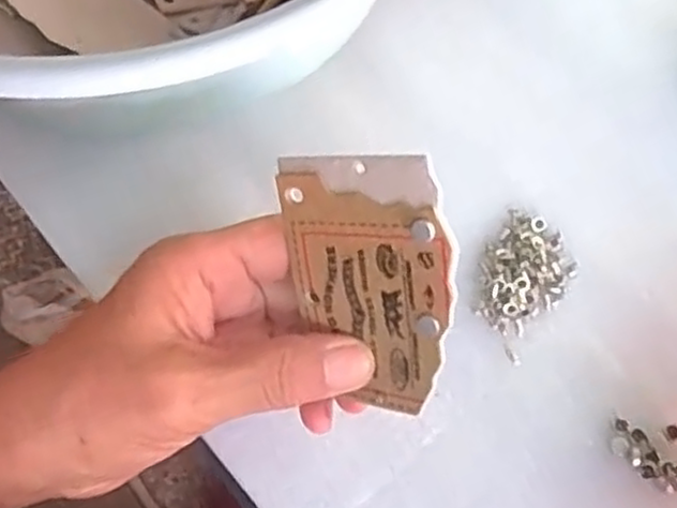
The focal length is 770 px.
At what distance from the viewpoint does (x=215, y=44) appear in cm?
23.8

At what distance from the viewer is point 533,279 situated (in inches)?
12.38

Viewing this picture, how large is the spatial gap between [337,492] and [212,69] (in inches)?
6.15

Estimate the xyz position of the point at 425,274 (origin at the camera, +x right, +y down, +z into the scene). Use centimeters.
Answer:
(2.6, 0.6, 23.0)

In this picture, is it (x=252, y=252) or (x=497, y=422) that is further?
(x=497, y=422)

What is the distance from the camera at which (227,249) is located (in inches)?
9.61

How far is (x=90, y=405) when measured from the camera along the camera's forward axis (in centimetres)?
22.4

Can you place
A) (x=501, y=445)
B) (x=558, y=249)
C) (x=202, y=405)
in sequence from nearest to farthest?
(x=202, y=405) → (x=501, y=445) → (x=558, y=249)

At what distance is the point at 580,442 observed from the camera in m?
0.295

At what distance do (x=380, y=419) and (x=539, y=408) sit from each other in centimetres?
6.2

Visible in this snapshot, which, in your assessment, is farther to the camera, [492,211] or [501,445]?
[492,211]

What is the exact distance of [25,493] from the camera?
24.3 centimetres

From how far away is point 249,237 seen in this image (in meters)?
0.249

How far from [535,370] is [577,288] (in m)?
0.042

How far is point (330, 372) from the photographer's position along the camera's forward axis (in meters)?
0.247

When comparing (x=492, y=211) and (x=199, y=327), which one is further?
(x=492, y=211)

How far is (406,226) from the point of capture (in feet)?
0.751

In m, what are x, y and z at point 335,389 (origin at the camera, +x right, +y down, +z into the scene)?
(-0.001, 0.044, 0.249)

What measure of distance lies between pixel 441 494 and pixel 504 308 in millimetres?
77

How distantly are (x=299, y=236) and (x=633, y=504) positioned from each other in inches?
6.28

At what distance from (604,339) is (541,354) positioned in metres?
0.028

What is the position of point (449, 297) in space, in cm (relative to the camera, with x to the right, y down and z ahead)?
(3.3, 1.3, 23.0)

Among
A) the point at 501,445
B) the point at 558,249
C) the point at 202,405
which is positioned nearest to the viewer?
the point at 202,405
